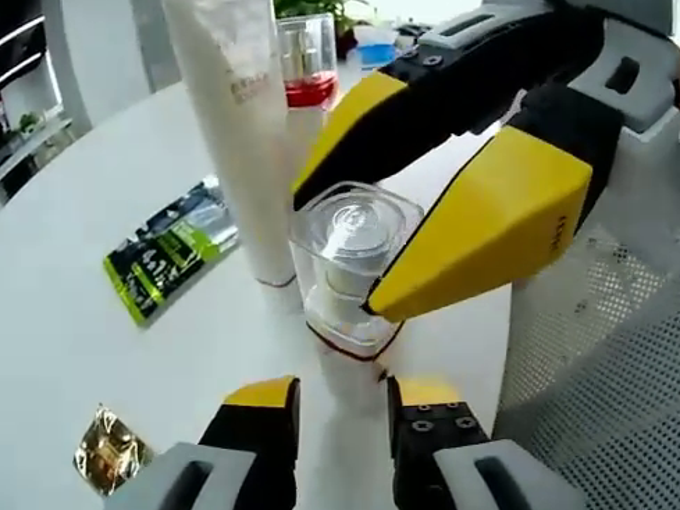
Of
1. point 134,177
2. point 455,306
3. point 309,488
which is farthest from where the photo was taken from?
point 134,177

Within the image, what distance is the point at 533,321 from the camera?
0.581 feet

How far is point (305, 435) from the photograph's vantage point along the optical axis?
13.6 cm

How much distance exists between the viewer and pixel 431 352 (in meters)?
0.17

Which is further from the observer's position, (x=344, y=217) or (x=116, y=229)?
(x=116, y=229)

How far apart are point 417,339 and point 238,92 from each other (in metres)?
0.16

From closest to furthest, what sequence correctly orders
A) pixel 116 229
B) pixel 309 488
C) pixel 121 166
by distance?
pixel 309 488 → pixel 116 229 → pixel 121 166

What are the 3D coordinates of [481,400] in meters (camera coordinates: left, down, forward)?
(-0.082, 0.084, 0.141)

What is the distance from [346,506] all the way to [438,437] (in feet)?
0.29

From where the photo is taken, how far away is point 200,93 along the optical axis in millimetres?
80

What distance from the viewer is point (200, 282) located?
0.690 ft

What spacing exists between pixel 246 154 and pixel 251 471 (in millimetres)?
105

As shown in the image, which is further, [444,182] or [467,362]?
[444,182]

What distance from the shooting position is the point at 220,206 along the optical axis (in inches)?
10.66

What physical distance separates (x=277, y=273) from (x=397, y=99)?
0.370ft

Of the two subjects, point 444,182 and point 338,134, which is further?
point 444,182

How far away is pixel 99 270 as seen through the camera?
0.731ft

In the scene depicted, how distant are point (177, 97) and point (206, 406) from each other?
2.837 feet

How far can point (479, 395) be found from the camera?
0.14 metres

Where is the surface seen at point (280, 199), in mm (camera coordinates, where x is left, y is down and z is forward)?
(27, -25, 129)

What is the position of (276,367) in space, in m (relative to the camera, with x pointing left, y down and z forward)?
(0.038, 0.067, 0.164)

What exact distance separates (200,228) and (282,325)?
131mm

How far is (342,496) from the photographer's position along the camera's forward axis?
0.365 feet
